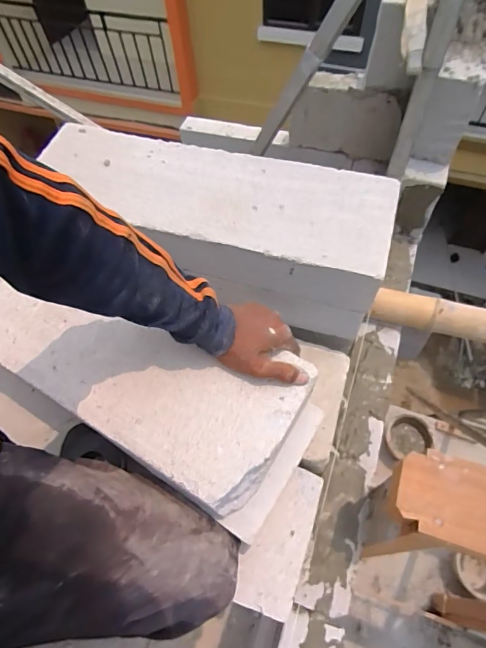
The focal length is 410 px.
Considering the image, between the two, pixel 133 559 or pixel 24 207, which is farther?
pixel 133 559

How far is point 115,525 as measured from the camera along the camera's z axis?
454mm

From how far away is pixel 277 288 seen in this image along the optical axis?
2.188 feet

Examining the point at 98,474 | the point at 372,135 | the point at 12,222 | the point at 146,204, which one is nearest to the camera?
the point at 12,222

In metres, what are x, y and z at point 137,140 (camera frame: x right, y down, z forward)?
(-0.190, -0.331, 0.737)

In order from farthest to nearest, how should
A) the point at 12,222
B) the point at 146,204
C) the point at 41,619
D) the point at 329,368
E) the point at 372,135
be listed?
the point at 372,135
the point at 329,368
the point at 146,204
the point at 41,619
the point at 12,222

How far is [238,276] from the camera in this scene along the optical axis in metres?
0.669

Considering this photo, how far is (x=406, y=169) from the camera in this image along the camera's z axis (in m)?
1.000

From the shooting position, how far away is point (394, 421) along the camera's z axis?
2.722 meters

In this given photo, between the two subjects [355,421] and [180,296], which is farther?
[355,421]

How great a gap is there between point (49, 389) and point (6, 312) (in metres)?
0.145

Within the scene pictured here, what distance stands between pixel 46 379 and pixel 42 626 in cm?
25.5

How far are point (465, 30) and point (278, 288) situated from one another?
0.766 metres

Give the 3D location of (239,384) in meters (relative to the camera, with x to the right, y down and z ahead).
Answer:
(-0.004, 0.073, 0.493)

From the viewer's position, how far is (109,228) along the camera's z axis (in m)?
0.352

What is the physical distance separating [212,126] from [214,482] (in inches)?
53.53

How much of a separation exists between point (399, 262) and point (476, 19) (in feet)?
1.909

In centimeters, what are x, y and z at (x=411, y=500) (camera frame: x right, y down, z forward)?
(21.0, 21.8, 50.7)

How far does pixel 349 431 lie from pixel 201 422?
1.597 ft

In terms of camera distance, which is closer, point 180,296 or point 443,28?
point 180,296

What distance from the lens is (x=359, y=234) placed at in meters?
0.601

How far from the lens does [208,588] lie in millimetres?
465

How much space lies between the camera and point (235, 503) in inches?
19.57
